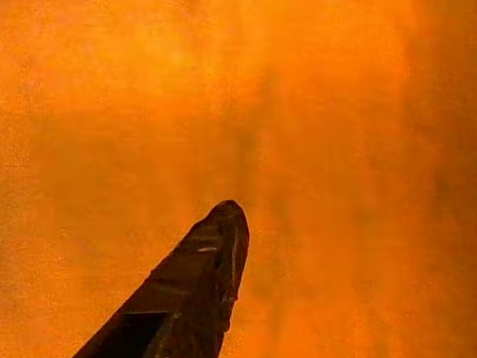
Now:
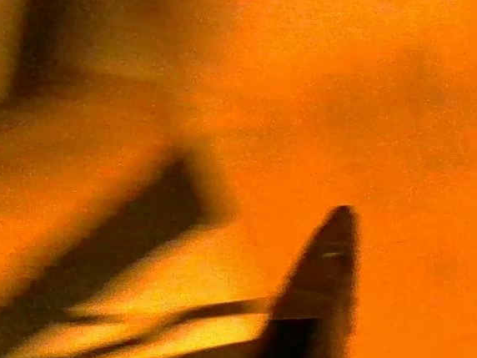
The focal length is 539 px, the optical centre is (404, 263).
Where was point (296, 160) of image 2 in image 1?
[58, 250]
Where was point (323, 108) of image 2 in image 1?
[113, 183]
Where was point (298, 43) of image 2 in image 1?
[80, 79]
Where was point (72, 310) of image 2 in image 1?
out of view
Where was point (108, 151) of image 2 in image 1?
out of view
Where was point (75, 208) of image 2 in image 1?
out of view
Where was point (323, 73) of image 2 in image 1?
[119, 131]
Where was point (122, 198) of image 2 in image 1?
out of view
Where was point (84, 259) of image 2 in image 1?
out of view
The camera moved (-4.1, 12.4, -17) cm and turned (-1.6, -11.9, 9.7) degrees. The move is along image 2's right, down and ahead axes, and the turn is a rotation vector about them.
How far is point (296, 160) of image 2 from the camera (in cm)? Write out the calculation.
Same point in image 1: (58, 250)
Lens distortion: small
With the camera's turn undone = (58, 250) rotated by (1.6, 11.9, -9.7) degrees = (200, 281)
Shift in y = 281 - 160 = 121 px
Pixels from centre = 281 - 263 = 18 px
Depth = (focal length × move down - pixels from centre × move ahead) / shift = (539 × 12.4 - 18 × (-17)) / 121 = (6683.6 - (-306)) / 121 = 6989.6 / 121 = 57.8 cm
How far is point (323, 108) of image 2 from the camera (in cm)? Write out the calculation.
Same point in image 1: (113, 183)
Lens distortion: small
With the camera's turn undone = (113, 183) rotated by (1.6, 11.9, -9.7) degrees = (234, 212)
Shift in y = 212 - 108 = 104 px
Pixels from centre = 212 - 263 = -51 px
Depth = (focal length × move down - pixels from centre × move ahead) / shift = (539 × 12.4 - (-51) × (-17)) / 104 = (6683.6 - 867) / 104 = 5816.6 / 104 = 55.9 cm
